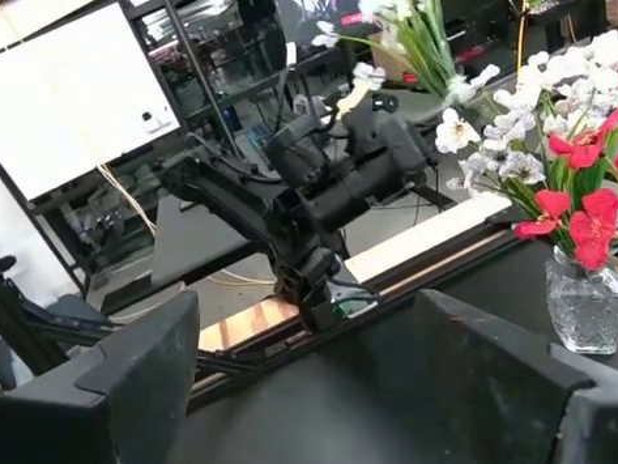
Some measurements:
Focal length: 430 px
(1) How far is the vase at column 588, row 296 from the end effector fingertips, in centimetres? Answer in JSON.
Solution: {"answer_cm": 43.7}
